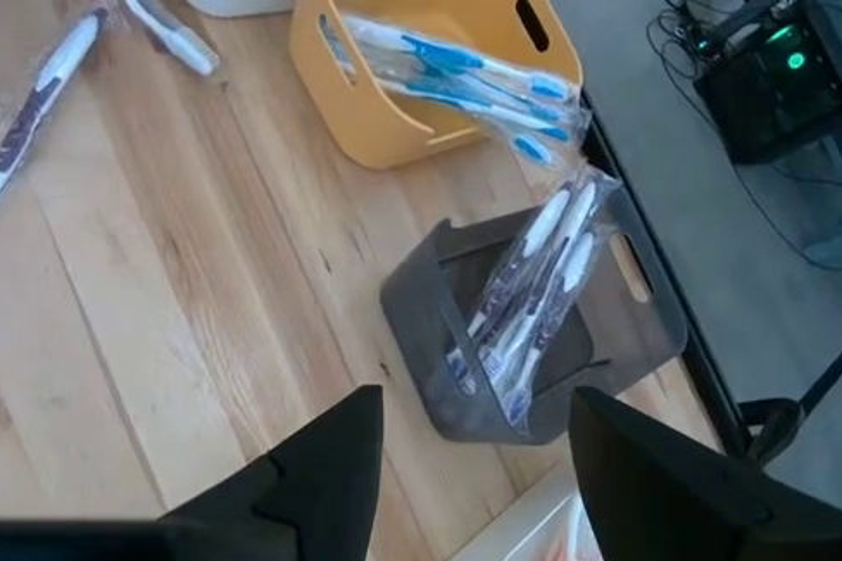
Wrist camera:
Q: how much do i slide the jaws over and up or down so they're lined up on the yellow bin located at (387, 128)
A: Translate 3 cm to the left and 4 cm up.
Q: Still short of the yellow bin after the jaws advance 46 cm straight ahead?
A: no
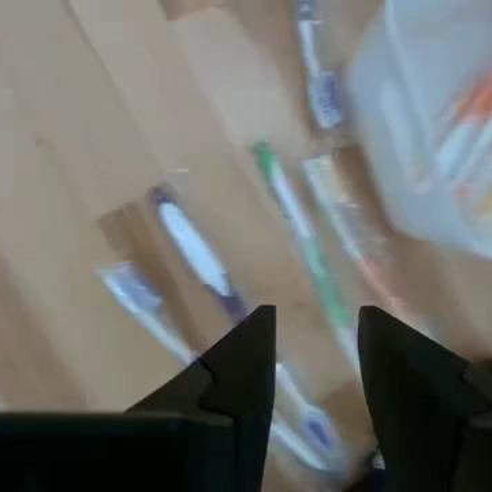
Q: Still short of the toothbrush located at (268, 161) after the jaws advance 7 cm straight ahead?
A: yes
